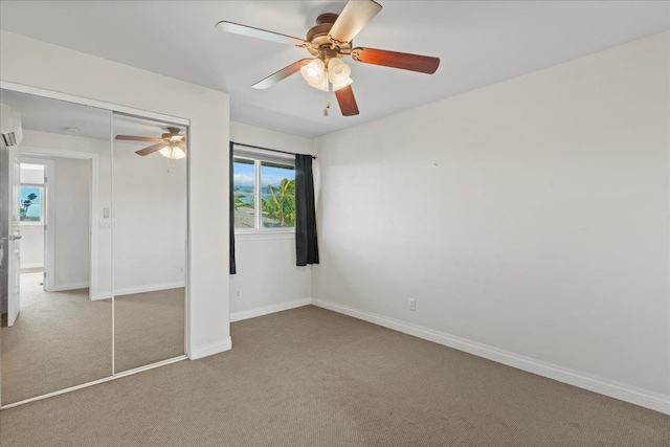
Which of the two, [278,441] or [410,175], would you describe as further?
[410,175]

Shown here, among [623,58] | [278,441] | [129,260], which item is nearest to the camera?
[278,441]

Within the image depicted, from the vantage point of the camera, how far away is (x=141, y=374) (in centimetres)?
271

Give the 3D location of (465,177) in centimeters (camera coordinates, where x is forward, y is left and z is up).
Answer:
(320, -124, 44)

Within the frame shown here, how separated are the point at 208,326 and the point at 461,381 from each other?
2.21 meters

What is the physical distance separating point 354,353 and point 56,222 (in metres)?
2.66

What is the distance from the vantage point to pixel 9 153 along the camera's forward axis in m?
2.29

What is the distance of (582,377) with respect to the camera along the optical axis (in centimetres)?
250

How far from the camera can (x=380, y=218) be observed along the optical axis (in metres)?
3.97

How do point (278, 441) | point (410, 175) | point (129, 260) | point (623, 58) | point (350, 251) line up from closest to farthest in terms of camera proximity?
point (278, 441) → point (623, 58) → point (129, 260) → point (410, 175) → point (350, 251)

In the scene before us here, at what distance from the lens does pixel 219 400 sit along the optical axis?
2316 mm

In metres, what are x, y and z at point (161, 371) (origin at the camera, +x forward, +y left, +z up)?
(2.76, 1.42, -1.21)

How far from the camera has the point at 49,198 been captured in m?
2.49

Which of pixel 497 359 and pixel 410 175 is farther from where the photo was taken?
pixel 410 175

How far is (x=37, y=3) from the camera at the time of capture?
188 centimetres

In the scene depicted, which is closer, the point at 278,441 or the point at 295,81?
the point at 278,441

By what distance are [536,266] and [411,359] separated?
132 cm

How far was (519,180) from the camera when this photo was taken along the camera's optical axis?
2.83 m

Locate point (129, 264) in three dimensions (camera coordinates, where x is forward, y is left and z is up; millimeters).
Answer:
(2783, 1706, -339)

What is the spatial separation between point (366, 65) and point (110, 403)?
3.03 m

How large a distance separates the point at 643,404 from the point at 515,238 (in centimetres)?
136

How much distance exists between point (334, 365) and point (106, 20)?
9.65ft

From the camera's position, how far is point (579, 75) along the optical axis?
2502mm
